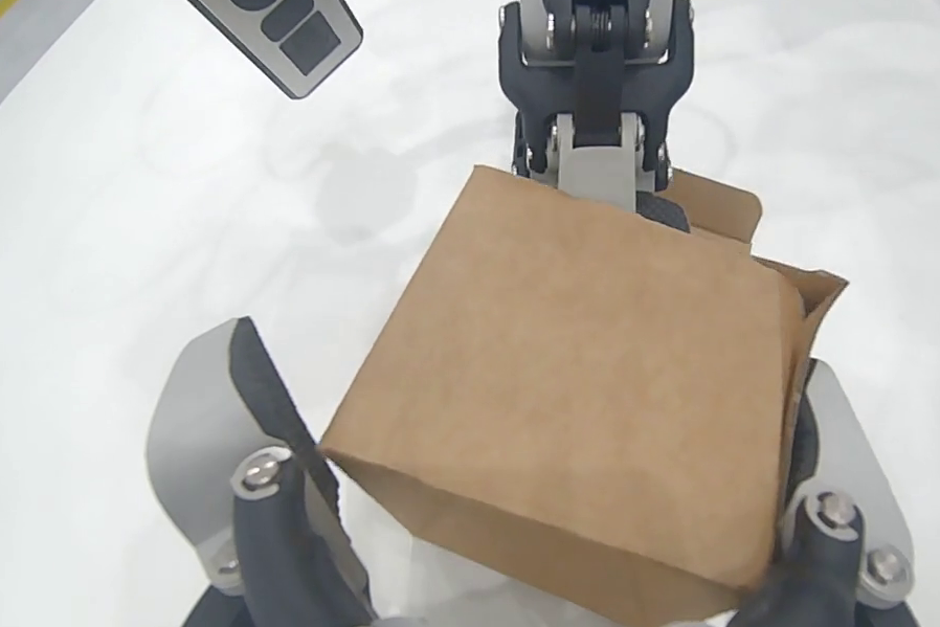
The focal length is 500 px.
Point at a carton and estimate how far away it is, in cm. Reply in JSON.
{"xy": [575, 363], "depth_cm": 10.0}
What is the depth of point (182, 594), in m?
0.143
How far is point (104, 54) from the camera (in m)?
0.275
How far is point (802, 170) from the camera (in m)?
0.252
